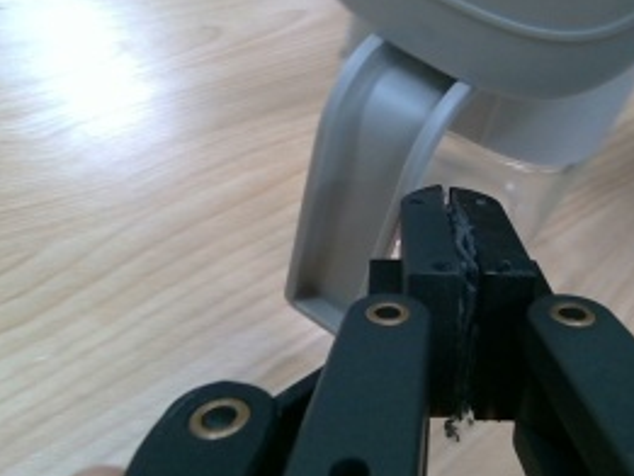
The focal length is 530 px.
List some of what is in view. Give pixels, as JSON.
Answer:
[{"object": "grey strap", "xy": [358, 188]}, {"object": "lid", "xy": [535, 6]}]

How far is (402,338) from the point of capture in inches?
2.72

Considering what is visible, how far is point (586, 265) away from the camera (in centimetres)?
19.1

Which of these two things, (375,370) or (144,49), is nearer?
(375,370)

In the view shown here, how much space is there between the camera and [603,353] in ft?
0.20

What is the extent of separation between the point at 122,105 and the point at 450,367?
18.2 cm

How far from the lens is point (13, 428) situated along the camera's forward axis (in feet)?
0.46

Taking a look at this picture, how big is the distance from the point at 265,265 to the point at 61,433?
7.0 cm

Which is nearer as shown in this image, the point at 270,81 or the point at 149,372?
the point at 149,372

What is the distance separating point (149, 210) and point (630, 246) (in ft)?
0.60

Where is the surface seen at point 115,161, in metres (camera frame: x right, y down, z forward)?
(-0.070, -0.027, 0.198)

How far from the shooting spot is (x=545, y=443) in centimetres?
7.1

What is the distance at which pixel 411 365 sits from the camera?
0.06 metres

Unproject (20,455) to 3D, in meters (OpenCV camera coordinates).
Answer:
(-0.068, 0.051, 0.135)

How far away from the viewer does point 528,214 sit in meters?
0.20

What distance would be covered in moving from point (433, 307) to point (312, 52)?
207 mm

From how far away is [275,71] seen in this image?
9.64 inches

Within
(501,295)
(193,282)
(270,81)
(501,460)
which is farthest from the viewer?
(270,81)
